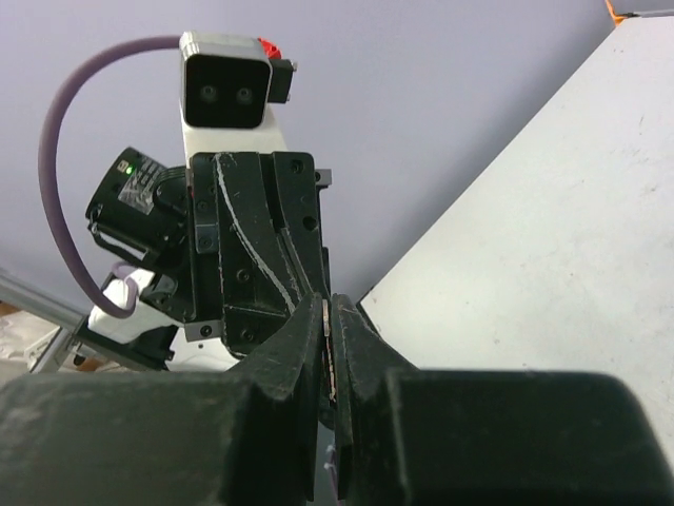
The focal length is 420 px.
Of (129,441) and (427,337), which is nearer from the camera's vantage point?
(129,441)

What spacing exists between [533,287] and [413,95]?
0.39 metres

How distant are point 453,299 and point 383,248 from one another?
0.22m

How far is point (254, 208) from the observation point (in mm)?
192

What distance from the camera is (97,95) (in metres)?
0.58

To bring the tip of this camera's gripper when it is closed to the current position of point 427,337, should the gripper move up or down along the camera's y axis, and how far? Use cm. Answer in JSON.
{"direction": "down", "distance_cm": 11.7}

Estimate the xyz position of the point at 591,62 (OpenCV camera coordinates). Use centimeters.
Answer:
(45.3, -33.3, 72.4)

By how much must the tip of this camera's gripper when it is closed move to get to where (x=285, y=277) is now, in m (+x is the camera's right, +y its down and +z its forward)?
(-0.018, -0.008, 0.025)

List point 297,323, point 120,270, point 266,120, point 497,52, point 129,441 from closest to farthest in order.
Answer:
point 129,441, point 297,323, point 266,120, point 120,270, point 497,52

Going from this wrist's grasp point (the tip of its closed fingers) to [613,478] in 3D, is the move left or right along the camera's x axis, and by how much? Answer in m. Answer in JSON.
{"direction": "right", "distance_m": 0.023}

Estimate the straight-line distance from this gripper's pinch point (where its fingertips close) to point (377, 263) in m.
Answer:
0.71

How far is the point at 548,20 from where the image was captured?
0.73m

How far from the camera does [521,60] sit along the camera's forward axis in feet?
2.46

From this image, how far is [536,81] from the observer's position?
2.548 ft

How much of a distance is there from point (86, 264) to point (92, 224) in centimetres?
46.8

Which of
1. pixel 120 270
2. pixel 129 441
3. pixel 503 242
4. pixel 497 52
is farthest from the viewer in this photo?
pixel 497 52

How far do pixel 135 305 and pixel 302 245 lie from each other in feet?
0.98

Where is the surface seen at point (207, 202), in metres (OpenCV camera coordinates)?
(-0.064, -0.024, 0.208)

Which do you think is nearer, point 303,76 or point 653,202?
point 653,202

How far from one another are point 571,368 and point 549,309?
8.4cm

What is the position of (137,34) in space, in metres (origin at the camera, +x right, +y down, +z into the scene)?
(-0.274, -0.301, 0.569)

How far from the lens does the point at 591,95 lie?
0.68 metres

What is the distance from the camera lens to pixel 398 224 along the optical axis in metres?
0.83

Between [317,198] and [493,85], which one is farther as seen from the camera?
[493,85]

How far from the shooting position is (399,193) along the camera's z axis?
2.626 feet

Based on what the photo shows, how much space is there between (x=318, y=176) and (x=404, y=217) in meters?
0.61

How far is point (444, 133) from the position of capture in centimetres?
77.2
